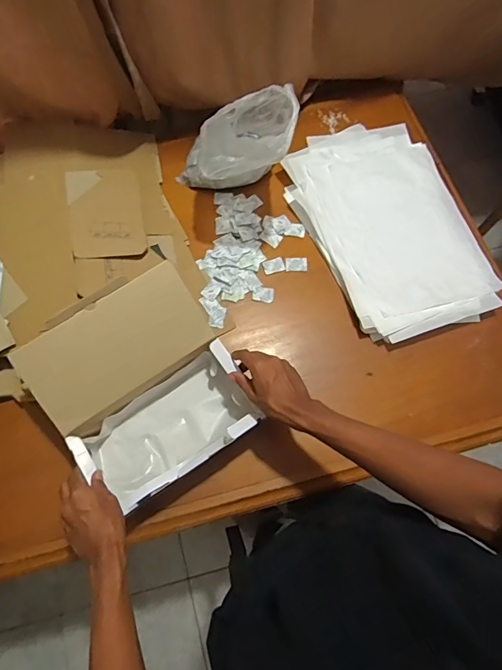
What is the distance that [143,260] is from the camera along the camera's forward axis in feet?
2.505

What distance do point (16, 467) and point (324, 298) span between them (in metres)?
0.626

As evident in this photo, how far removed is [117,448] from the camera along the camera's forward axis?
70.6cm

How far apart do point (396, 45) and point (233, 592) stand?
959 mm

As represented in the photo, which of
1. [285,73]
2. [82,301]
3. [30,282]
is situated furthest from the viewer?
[285,73]

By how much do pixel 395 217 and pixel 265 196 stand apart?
25.8 centimetres

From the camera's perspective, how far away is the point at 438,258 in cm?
81.9

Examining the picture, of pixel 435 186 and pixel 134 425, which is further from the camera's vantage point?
pixel 435 186

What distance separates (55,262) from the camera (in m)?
0.715

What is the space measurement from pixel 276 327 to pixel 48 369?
400mm

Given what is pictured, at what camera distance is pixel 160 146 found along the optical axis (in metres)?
0.892

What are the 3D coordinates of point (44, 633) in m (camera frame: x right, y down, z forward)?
(-0.622, 0.891, 1.241)

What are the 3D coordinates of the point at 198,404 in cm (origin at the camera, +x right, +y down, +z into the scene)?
(-9.3, 12.0, 73.4)

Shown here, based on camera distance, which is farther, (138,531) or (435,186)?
(435,186)

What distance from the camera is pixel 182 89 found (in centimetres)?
78.1

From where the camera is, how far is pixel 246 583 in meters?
0.473

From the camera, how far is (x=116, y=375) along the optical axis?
651 mm

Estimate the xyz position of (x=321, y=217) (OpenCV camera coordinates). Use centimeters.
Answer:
(13.5, -23.0, 83.2)

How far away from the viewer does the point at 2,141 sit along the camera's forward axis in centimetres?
78.4

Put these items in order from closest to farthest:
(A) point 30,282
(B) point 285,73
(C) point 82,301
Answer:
1. (C) point 82,301
2. (A) point 30,282
3. (B) point 285,73

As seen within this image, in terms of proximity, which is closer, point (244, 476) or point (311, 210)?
point (244, 476)

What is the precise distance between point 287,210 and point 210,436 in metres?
0.475

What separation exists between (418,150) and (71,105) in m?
0.691
